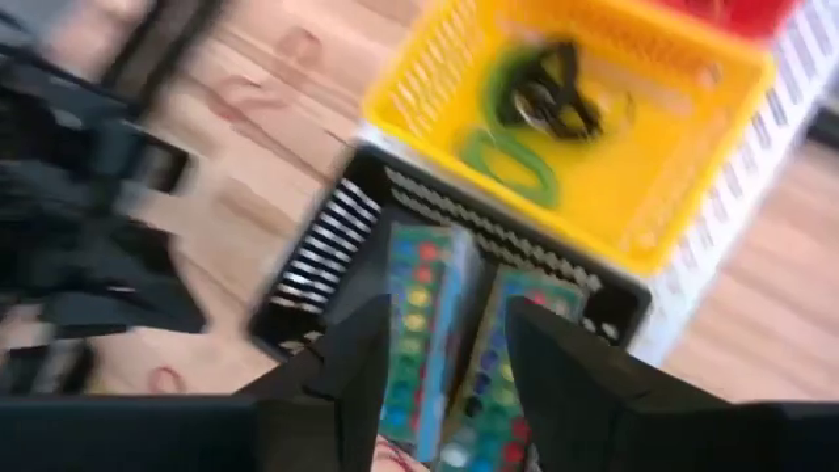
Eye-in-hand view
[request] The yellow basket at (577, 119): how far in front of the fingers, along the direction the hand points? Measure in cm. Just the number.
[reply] 14.7
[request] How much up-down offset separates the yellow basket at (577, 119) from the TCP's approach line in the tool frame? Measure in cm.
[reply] 3.6 up
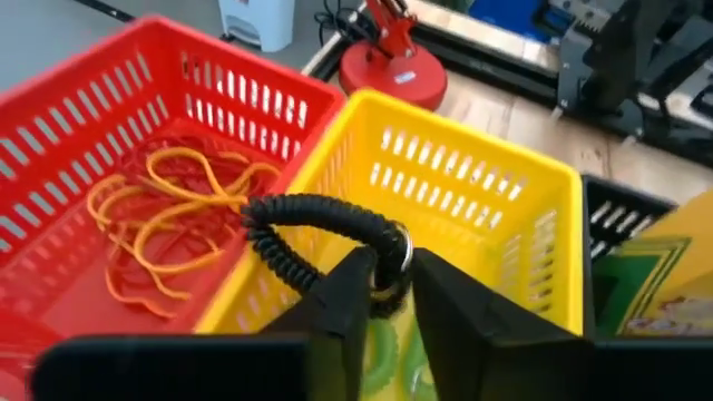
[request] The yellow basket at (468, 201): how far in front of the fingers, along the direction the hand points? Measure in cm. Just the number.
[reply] 8.9
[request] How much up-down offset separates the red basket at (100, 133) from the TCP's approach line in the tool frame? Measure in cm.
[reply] 2.8 up
